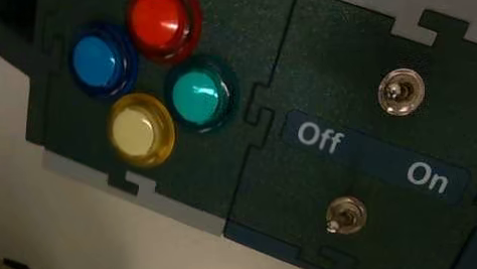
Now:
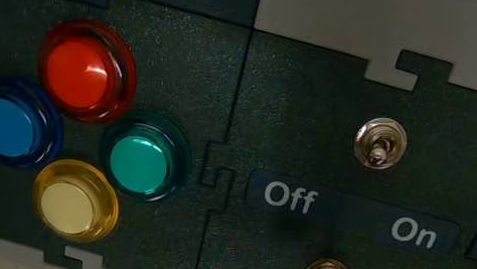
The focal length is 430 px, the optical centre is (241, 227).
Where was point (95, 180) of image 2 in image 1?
[158, 113]
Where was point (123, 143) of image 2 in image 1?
[184, 80]
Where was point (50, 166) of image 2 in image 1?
[124, 98]
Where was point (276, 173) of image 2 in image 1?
[309, 115]
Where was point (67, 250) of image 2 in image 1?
[128, 174]
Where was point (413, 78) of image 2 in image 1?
[433, 34]
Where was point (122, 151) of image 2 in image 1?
[182, 87]
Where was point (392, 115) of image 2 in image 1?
[413, 67]
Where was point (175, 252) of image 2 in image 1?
[217, 182]
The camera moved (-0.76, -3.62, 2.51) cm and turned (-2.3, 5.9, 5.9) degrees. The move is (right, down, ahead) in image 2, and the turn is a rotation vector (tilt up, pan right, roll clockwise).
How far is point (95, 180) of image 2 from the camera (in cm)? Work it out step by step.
Same point in image 1: (158, 113)
Lens distortion: small
Corrected for the turn = (158, 113) rotated by (2.3, -5.9, -5.9) degrees = (97, 103)
Parallax in y = 103 - 180 = -77 px
Pixels from centre = 103 - 227 = -124 px
Depth = (focal length × move down - pixels from centre × move ahead) / parallax = (430 × (-3.62) - (-124) × 2.51) / (-77) = (-1556.6 - (-311.24)) / (-77) = -1245.36 / (-77) = 16.2 cm
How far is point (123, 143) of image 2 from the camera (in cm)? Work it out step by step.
Same point in image 1: (184, 80)
Lens distortion: small
Corrected for the turn = (184, 80) rotated by (2.3, -5.9, -5.9) degrees = (121, 66)
Parallax in y = 66 - 143 = -77 px
Pixels from centre = 66 - 227 = -161 px
Depth = (focal length × move down - pixels from centre × move ahead) / parallax = (430 × (-3.62) - (-161) × 2.51) / (-77) = (-1556.6 - (-404.11)) / (-77) = -1152.49 / (-77) = 15.0 cm
